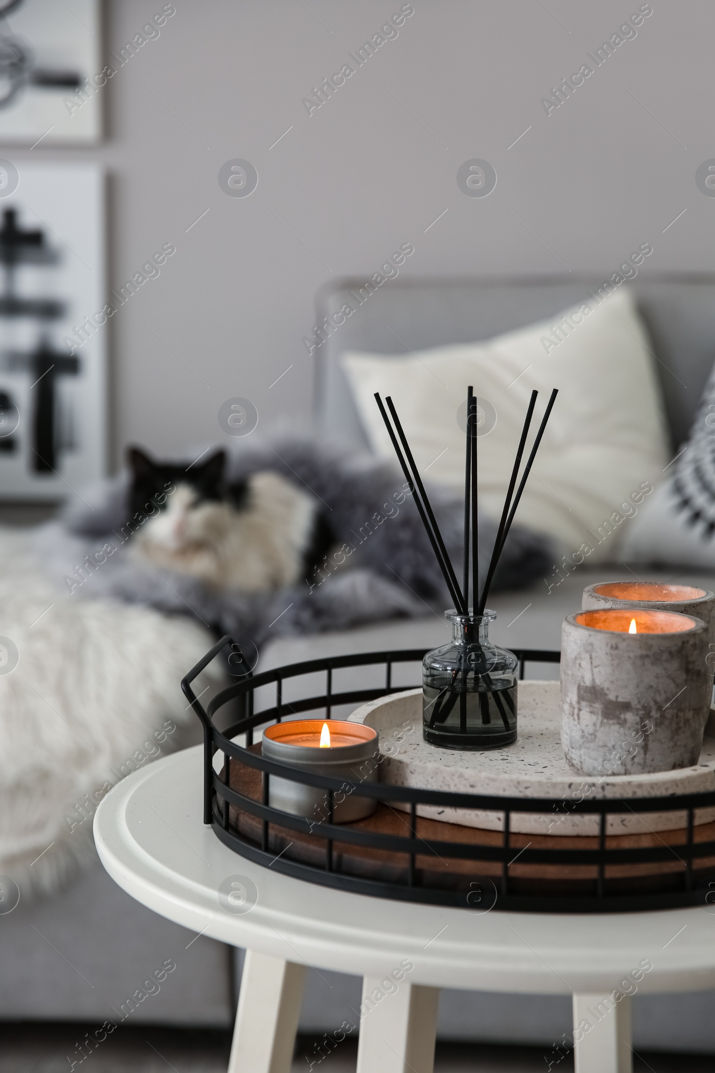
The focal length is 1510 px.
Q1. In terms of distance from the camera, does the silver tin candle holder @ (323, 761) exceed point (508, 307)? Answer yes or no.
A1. No.

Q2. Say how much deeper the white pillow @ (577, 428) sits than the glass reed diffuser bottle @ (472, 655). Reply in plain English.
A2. Around 1.00 m, I think.

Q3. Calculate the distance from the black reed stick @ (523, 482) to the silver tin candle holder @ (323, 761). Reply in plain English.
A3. Best guess: 0.25 m.

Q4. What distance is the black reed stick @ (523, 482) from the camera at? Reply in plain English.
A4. Looks like 1.08 m.

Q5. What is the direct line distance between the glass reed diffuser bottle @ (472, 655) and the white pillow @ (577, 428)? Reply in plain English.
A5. About 1.05 m apart.

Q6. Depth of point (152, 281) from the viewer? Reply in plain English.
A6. That's 2.44 m.

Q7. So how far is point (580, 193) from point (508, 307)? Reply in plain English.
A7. About 0.25 m.

